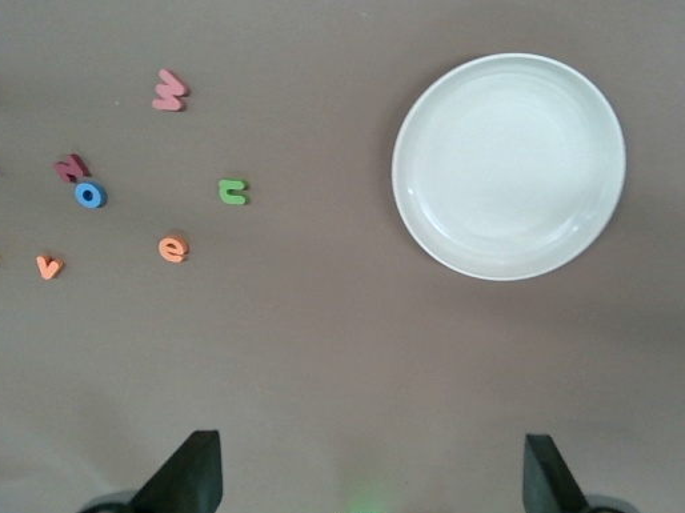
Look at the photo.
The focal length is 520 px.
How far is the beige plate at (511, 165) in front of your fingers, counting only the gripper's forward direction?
about 312 millimetres
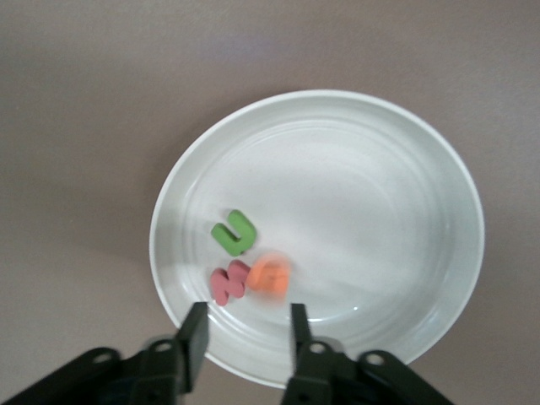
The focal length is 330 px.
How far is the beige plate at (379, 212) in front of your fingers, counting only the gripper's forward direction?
about 48 millimetres
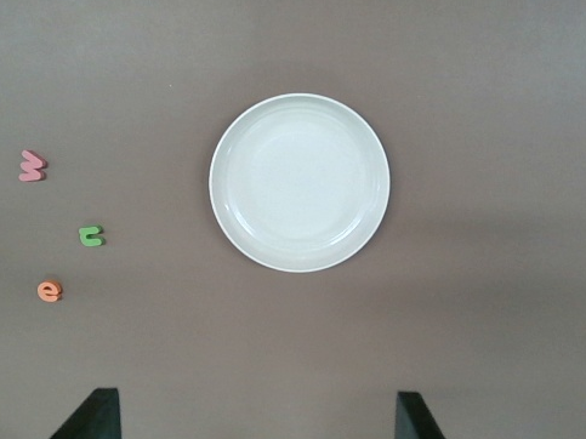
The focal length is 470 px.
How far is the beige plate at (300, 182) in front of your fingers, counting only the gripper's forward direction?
about 384 millimetres
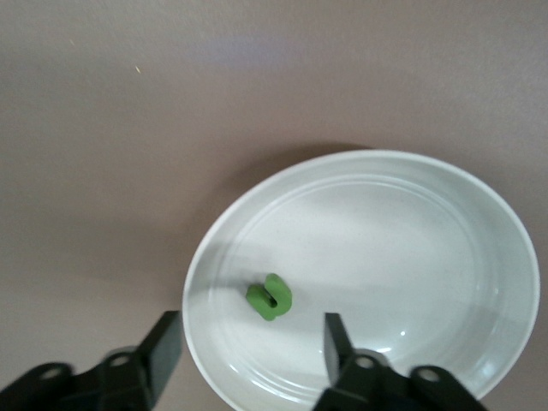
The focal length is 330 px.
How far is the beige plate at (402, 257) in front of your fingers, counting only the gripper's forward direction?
about 35 millimetres
